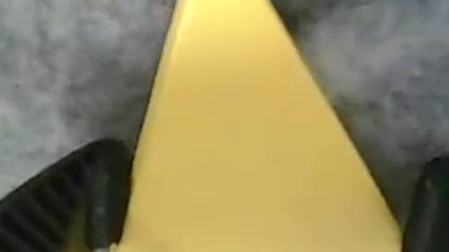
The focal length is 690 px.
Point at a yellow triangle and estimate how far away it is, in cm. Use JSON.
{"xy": [260, 214], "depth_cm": 11.3}
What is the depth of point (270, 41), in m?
0.10
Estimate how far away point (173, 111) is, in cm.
10.5
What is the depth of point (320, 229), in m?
0.11
